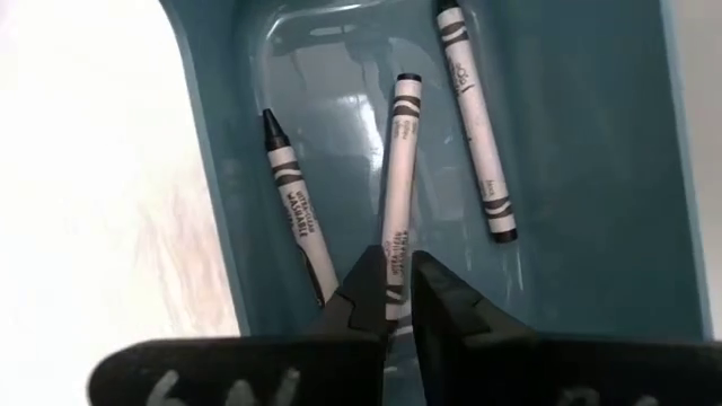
[INFO] fingertips → the grey crayon at <396, 197>: 2.1 centimetres
